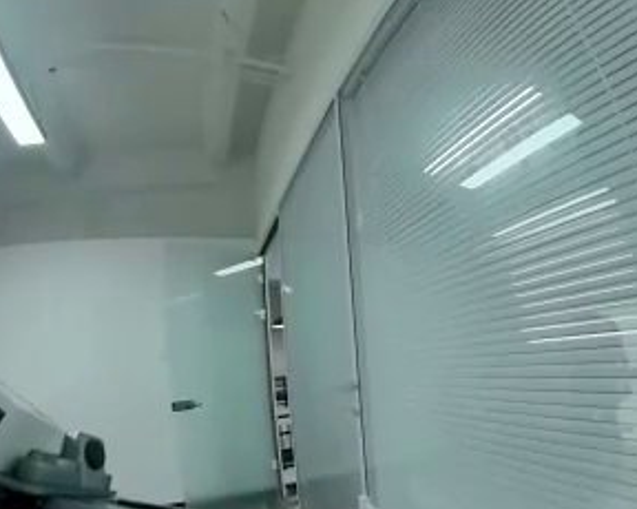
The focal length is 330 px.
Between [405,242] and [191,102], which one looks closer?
[405,242]

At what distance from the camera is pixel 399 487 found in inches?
31.26

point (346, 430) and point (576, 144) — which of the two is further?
point (346, 430)

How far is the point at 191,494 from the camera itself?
2322 mm

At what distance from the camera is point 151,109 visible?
115.11 inches

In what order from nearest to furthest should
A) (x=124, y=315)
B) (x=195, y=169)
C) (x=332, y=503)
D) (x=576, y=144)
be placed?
(x=576, y=144)
(x=332, y=503)
(x=124, y=315)
(x=195, y=169)

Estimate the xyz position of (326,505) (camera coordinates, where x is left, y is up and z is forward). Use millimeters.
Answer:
(-4, -1179, 1294)

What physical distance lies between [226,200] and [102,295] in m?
1.485

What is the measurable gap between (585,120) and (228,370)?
2954mm

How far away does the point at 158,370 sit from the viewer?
2673 millimetres

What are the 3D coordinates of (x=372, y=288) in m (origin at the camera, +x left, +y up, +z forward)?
(-0.173, -0.106, 1.071)

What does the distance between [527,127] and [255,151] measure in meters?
3.274

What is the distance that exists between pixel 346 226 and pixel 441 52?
669 millimetres

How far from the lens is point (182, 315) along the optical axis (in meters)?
2.921

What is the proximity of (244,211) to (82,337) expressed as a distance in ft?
6.276

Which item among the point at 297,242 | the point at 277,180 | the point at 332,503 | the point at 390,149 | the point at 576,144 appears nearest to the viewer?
the point at 576,144

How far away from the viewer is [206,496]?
234.9 cm

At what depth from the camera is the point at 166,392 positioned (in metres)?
2.614

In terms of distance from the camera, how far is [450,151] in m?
0.778

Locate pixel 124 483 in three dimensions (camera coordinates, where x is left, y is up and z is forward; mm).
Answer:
(1720, -1772, 2211)

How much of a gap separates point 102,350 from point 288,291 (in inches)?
72.56

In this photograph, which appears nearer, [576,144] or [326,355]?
[576,144]

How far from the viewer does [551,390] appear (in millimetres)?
438
